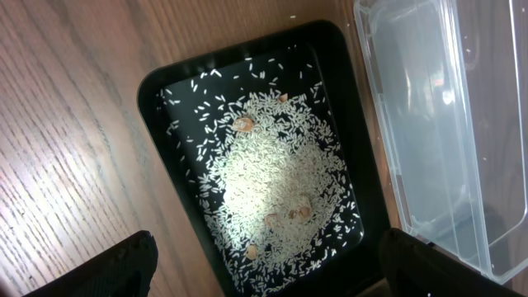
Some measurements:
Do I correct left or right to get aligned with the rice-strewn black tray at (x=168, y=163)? Left.
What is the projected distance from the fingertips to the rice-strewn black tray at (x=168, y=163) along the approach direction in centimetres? Approximately 14.0 centimetres.
